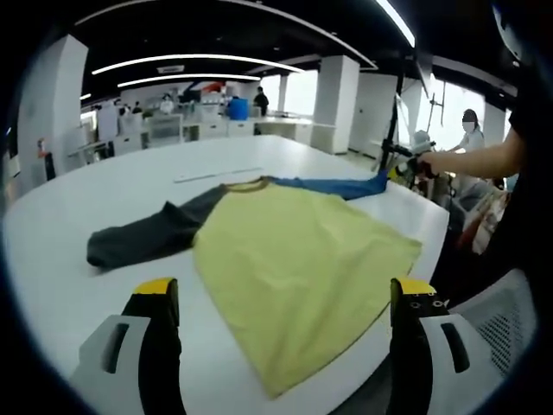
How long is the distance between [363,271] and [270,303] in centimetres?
14.9

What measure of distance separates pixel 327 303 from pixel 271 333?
7.9 cm

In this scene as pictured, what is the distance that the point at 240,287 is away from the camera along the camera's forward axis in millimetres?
209

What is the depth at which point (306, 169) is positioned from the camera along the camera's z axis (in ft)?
2.108

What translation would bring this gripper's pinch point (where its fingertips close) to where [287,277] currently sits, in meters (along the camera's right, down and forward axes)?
(0.007, 0.048, 0.109)

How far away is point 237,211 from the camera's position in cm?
35.7

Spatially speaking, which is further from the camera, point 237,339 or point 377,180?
point 377,180

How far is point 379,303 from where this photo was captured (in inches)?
7.72

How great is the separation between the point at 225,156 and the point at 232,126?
182.6 cm

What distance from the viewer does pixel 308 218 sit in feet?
1.200

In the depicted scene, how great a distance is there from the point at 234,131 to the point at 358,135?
3826 millimetres

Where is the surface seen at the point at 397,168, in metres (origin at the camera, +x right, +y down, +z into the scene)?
(0.350, -0.109, 0.481)

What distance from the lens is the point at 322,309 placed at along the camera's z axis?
0.192 m

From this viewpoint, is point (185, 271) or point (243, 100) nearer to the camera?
point (185, 271)

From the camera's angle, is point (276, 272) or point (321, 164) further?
point (321, 164)

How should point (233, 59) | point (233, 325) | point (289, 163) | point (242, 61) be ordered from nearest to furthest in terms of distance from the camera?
point (233, 325)
point (289, 163)
point (233, 59)
point (242, 61)

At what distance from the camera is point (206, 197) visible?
0.395 m

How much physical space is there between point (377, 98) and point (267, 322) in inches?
215.08

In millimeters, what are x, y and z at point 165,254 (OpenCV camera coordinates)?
(-184, 79, 233)

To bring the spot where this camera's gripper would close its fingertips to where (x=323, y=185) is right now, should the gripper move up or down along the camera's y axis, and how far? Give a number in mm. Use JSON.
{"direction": "up", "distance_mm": 102}

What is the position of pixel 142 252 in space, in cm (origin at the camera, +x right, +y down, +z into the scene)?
(-22.8, 7.9, 22.2)

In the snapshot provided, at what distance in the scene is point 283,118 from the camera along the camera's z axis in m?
3.462

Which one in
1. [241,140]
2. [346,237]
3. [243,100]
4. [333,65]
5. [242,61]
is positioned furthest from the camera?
[242,61]

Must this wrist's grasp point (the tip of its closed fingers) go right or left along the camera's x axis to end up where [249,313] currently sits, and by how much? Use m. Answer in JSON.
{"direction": "left", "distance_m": 0.037}

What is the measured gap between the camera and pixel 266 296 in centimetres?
20.2

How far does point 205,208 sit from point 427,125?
5.050 metres

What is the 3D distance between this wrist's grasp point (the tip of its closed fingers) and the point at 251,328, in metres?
0.099
